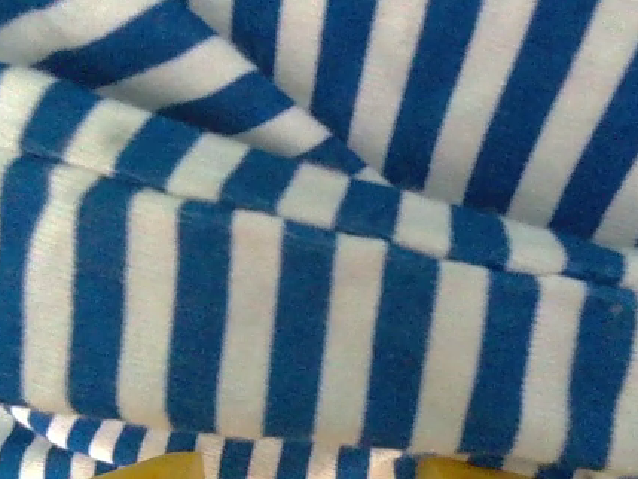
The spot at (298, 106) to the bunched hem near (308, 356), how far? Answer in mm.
The real-world distance between the spot at (298, 106) and the bunched hem near (308, 356) is approximately 29 mm.

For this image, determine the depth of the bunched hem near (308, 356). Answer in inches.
From the lens, the bunched hem near (308, 356) is about 2.6 in away.

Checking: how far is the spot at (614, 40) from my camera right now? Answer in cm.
The spot at (614, 40) appears at a camera distance of 6.0 cm.

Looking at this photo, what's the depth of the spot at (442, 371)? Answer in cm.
From where the picture was taken, the spot at (442, 371) is about 6.5 cm away.

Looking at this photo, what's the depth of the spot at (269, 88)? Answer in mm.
The range from the camera to the spot at (269, 88) is 68 mm.

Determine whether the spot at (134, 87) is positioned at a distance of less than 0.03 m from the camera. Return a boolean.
false

